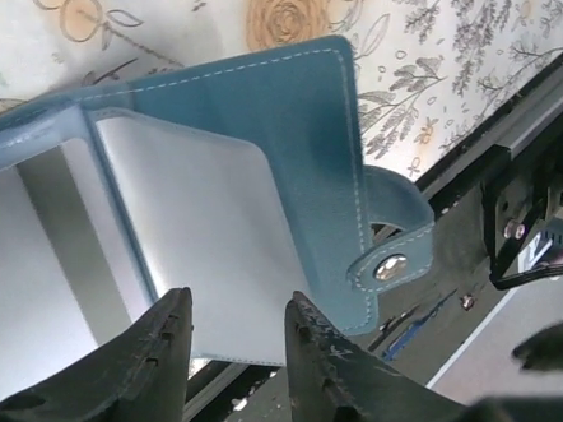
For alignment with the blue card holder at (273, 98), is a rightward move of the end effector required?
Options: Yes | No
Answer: Yes
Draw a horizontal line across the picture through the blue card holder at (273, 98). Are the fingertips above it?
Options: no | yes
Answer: no
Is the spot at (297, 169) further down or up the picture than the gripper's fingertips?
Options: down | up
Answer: up
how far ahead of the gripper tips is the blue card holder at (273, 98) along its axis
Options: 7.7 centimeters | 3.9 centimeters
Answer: 3.9 centimeters
